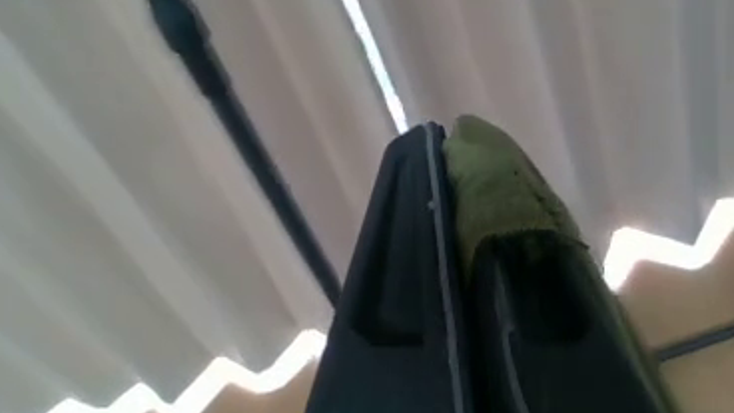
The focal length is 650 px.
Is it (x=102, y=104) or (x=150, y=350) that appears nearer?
(x=102, y=104)

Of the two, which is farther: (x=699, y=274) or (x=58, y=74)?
(x=699, y=274)

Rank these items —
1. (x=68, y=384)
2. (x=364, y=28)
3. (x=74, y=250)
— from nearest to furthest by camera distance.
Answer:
1. (x=364, y=28)
2. (x=74, y=250)
3. (x=68, y=384)

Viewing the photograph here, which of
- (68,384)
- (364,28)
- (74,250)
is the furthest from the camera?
(68,384)

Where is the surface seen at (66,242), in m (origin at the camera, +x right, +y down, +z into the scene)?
(-0.473, 0.056, 1.056)

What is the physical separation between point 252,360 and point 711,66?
954 mm

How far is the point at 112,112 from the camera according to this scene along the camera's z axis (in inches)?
34.84

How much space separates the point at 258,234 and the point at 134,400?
54.0 centimetres

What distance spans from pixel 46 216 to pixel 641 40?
2.994ft

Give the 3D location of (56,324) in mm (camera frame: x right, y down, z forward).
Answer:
(-542, 205, 1178)

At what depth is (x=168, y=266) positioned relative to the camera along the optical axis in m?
1.10

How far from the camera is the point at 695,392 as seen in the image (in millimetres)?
997

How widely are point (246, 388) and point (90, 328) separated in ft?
1.06

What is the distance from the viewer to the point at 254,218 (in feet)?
3.41

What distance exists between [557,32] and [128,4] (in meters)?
0.55

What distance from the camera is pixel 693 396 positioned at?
3.262 feet

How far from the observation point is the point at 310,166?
998 millimetres

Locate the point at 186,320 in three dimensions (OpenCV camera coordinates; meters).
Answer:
(-0.331, 0.209, 1.233)

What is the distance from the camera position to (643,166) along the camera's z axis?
104.4cm

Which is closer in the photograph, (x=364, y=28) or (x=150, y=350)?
(x=364, y=28)

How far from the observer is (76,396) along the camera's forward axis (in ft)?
4.47

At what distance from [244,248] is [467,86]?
0.46m

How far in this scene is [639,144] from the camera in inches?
39.92
